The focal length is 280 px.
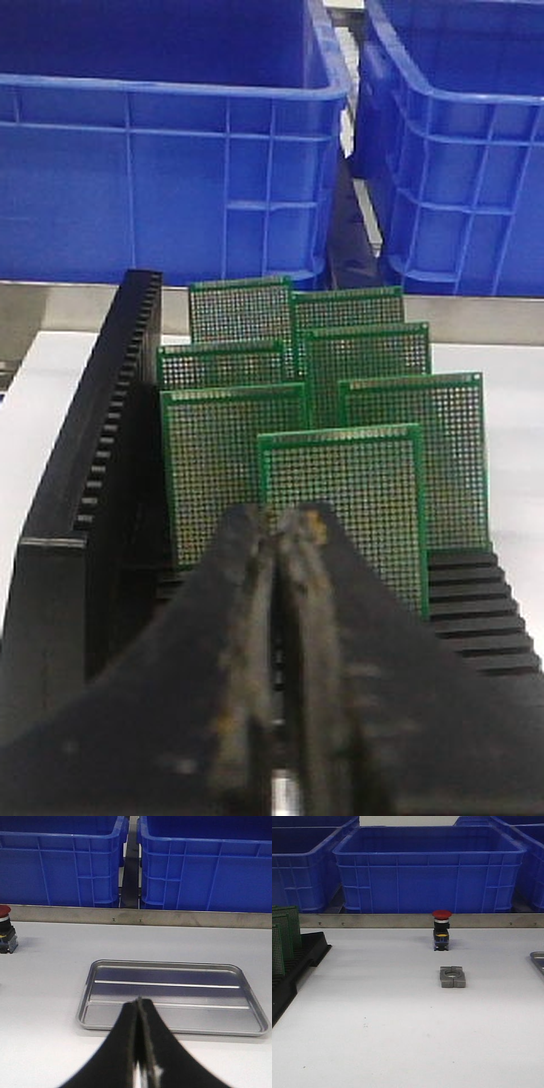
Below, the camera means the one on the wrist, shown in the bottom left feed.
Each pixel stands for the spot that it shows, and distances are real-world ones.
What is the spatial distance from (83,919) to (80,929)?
2.9 cm

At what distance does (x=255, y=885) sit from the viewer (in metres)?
0.548

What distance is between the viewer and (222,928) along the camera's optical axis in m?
0.595

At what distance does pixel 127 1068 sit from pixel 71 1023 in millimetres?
296

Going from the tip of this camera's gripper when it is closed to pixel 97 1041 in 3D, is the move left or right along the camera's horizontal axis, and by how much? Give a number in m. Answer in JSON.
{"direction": "left", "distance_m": 0.046}

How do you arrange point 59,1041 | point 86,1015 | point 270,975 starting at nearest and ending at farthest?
point 59,1041 < point 86,1015 < point 270,975

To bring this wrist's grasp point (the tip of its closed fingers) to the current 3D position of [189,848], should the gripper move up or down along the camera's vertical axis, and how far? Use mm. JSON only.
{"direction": "up", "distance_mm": 217}

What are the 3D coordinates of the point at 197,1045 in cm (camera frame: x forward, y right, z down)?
(32.7, 7.2, 10.7)

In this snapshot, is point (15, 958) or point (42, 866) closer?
point (15, 958)

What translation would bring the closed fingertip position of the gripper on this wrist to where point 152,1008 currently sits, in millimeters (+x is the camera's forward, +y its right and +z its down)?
(-13, 4, -8)

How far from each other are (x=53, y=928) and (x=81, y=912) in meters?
0.066

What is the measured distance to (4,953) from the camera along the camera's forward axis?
48.2 centimetres

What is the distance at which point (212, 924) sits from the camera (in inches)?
23.38

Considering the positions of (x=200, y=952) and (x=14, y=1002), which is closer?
(x=14, y=1002)

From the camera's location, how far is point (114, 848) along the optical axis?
1.700ft

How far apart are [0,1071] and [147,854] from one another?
0.416 metres

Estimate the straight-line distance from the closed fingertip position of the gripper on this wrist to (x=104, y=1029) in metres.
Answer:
0.233

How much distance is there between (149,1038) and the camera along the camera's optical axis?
0.277 ft

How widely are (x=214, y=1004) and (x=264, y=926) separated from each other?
295 millimetres

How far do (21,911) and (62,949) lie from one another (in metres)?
0.157

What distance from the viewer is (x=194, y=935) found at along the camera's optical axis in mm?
563

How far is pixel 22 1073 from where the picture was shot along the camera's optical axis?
288mm

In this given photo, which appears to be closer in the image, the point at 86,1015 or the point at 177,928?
the point at 86,1015

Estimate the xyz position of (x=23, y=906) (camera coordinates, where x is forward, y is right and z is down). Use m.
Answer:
(0.578, -0.234, -0.094)

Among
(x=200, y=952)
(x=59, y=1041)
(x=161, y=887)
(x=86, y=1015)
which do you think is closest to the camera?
(x=59, y=1041)

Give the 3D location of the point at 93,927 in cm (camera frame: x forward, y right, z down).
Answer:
(58.2, -9.0, -5.2)

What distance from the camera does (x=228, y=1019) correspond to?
0.360 meters
